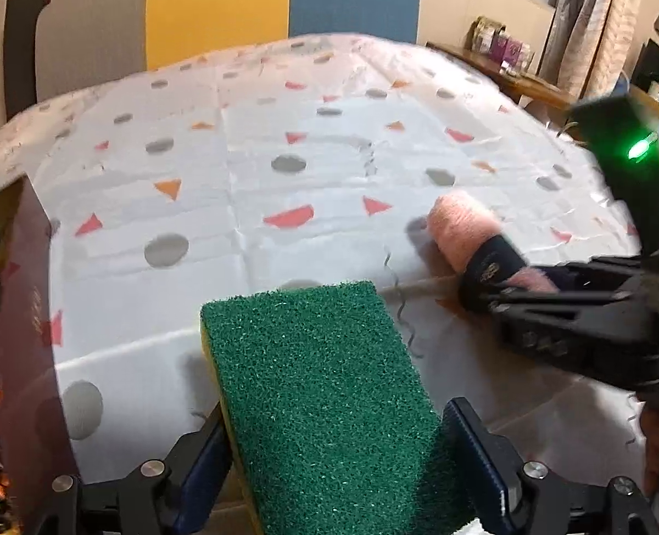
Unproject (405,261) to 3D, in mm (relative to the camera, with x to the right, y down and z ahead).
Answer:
(50, -4, 219)

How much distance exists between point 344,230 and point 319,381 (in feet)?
0.491

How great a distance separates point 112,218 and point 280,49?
61.6 cm

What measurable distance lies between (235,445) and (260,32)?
37.23 inches

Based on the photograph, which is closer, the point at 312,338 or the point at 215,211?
the point at 312,338

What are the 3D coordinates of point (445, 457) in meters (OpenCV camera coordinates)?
(0.036, 0.058, 0.088)

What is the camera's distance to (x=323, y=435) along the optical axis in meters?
0.088

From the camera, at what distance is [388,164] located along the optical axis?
1.009ft

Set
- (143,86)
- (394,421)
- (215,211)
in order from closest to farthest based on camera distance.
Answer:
(394,421), (215,211), (143,86)

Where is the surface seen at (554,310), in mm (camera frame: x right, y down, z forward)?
(91, 15, 115)

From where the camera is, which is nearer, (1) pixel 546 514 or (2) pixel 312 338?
(1) pixel 546 514

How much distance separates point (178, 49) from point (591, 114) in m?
0.946

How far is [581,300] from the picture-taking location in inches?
4.53

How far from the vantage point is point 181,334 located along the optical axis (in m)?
0.162

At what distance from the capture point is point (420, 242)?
23.4 cm

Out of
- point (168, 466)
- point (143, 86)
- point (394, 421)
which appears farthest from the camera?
point (143, 86)

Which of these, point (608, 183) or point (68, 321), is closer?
point (608, 183)

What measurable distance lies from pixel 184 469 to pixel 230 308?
0.176 ft

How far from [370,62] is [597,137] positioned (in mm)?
522

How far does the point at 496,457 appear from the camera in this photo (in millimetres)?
68

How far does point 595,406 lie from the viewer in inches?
5.76

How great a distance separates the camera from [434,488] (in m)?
0.081

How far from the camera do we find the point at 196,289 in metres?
0.184
